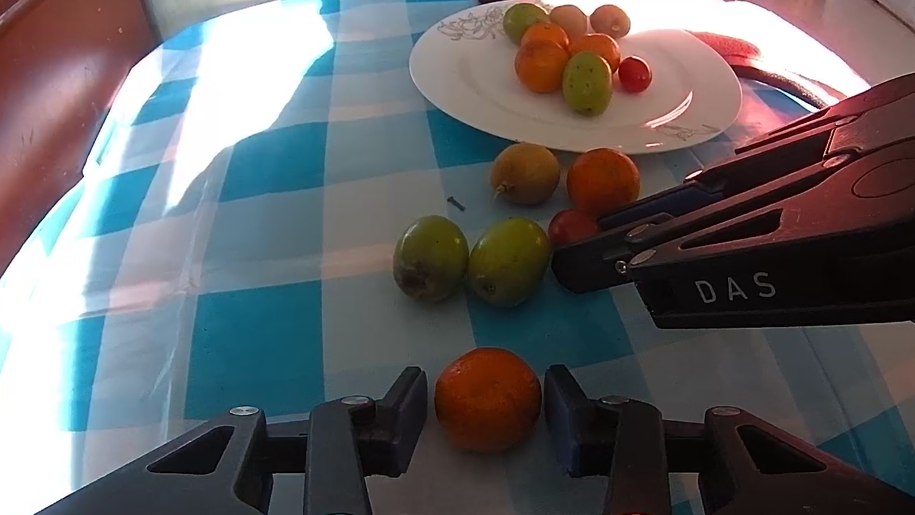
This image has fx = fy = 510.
how wide would u say the oval green fruit near column 433, row 251 is
Report lengths in inches. Number only.
=> 1.0
The white plate is how far from the camera in inches? Number only.
=> 11.8
